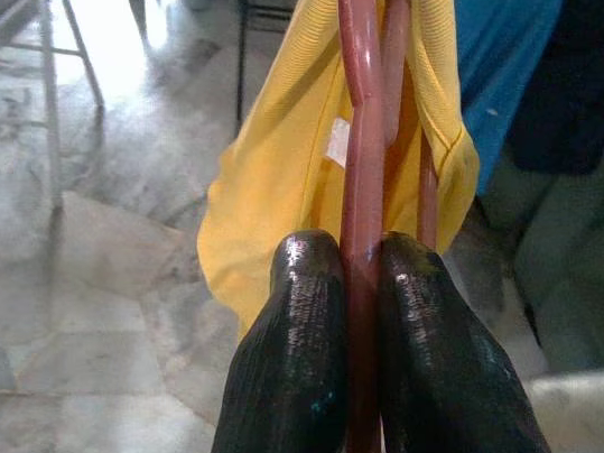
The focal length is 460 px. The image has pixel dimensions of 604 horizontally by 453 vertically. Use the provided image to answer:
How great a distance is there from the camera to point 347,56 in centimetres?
10.1

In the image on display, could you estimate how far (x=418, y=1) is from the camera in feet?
0.399

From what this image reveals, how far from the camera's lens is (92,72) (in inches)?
49.72

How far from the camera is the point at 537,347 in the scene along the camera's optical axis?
1.029m

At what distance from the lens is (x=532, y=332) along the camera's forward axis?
3.455 feet

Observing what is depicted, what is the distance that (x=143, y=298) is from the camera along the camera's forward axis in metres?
0.950

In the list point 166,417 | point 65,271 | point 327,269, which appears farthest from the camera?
point 65,271

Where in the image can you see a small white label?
(337, 141)

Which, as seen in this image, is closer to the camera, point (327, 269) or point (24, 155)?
point (327, 269)

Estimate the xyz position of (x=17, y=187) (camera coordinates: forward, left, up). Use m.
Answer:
(1.091, 0.660, 0.090)

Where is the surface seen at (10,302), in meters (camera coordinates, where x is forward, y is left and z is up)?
(0.909, 0.562, -0.147)

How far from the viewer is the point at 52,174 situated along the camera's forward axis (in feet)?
3.478

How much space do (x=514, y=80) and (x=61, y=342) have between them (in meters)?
0.926

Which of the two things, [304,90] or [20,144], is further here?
[20,144]

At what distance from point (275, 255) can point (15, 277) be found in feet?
3.387

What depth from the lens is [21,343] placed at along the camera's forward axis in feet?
2.836

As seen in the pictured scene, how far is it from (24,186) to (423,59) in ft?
3.891

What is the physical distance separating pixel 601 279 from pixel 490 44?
496mm
